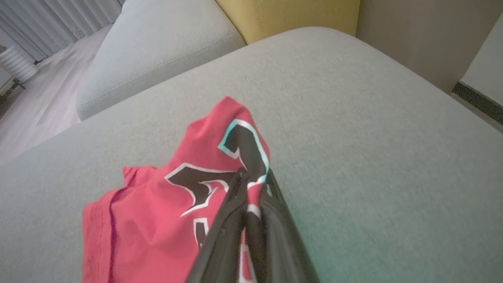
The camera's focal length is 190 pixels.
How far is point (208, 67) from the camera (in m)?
0.372
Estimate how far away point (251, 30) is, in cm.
51.5
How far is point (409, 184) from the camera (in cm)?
16.4
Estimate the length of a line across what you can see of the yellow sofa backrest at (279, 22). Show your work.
Actual span: about 35.1 cm
Edges: (232, 22), (357, 22)
Span in pixels = 357 - 232 = 125 px
